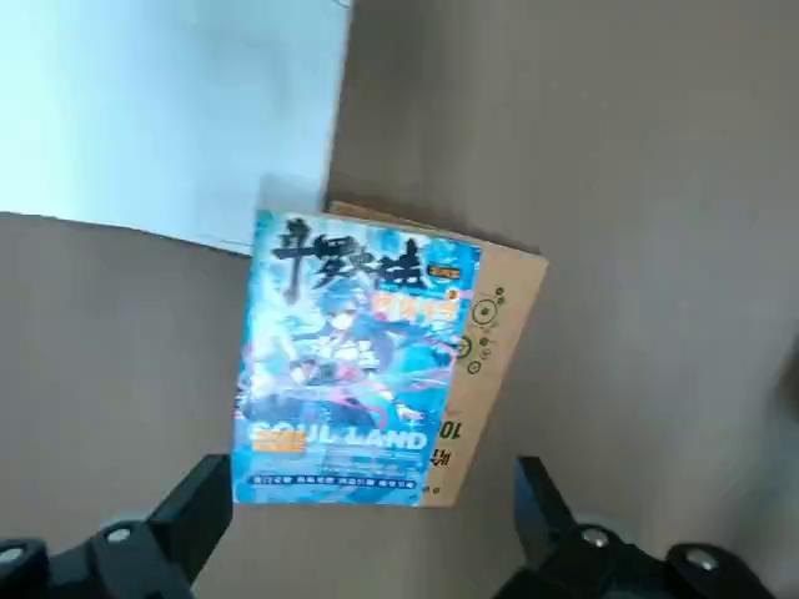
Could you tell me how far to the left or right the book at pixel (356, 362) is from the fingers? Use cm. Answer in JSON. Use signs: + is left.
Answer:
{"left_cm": 2.5}
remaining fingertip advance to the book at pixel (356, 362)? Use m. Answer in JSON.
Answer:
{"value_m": 0.172}
